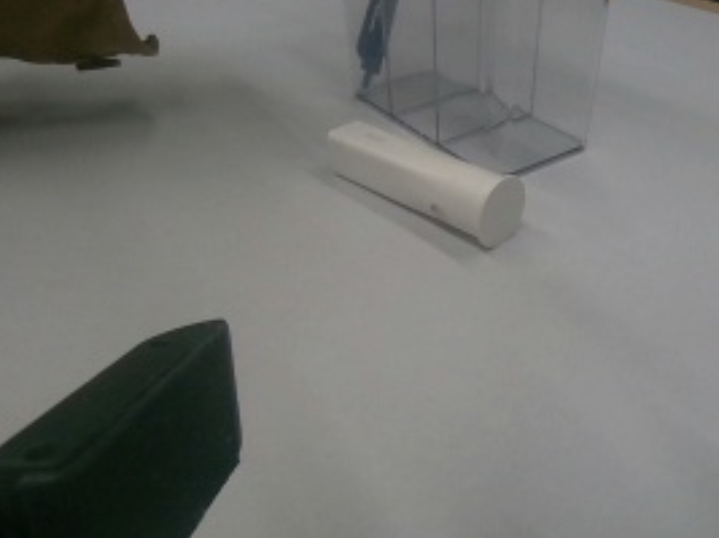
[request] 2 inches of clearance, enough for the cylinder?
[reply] yes
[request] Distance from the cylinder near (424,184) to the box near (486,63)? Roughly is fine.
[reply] 2 inches
